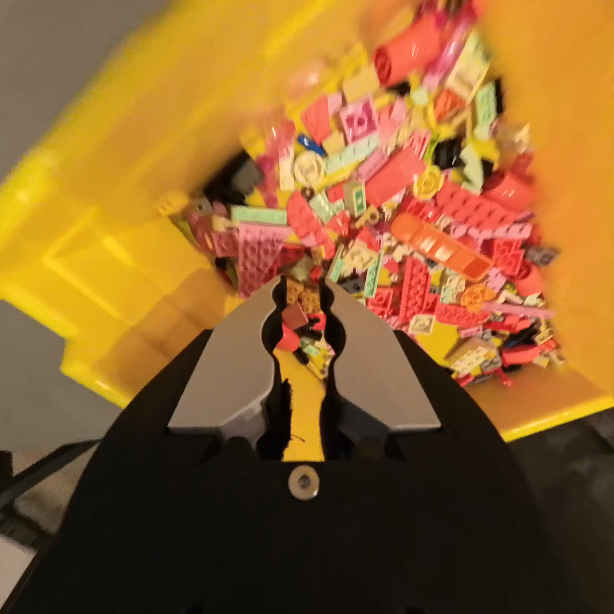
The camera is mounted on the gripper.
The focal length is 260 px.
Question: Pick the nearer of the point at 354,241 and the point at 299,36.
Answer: the point at 299,36

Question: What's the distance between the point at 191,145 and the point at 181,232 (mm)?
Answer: ~80mm

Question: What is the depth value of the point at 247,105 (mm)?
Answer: ~87mm

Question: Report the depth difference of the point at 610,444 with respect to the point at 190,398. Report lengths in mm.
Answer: ~207mm

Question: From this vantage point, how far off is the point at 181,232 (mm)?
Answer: ~156mm

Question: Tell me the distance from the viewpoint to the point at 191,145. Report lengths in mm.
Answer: ~86mm

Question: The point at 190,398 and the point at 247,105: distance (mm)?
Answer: ~95mm

